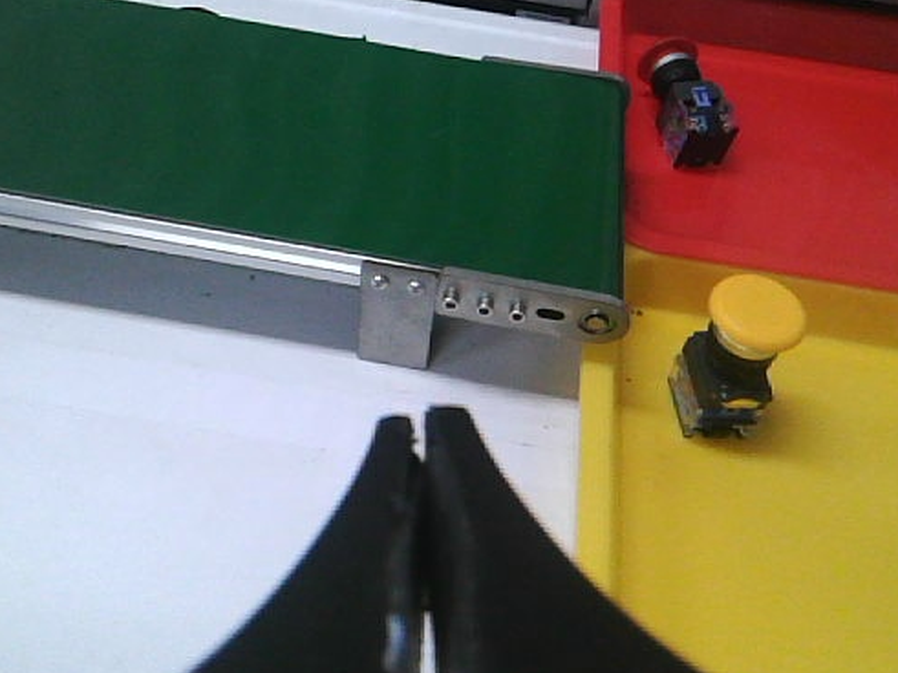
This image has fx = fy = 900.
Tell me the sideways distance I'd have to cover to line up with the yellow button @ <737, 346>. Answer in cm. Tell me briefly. 12 centimetres right, roughly.
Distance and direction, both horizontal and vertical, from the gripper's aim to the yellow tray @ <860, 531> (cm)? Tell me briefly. Shift it 18 centimetres right and 18 centimetres down.
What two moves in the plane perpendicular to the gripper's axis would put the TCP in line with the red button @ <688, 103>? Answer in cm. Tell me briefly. Move 15 centimetres right and 4 centimetres down.
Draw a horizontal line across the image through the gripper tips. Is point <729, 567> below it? Yes.
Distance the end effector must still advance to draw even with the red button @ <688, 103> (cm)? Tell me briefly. It's 41 centimetres.
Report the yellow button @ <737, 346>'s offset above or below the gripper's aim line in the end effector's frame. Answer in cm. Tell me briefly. It's 9 centimetres down.
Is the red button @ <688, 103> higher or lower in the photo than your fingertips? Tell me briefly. In the photo, the red button @ <688, 103> appears higher than the fingertips.
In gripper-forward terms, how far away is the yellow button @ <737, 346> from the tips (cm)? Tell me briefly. It's 22 centimetres.
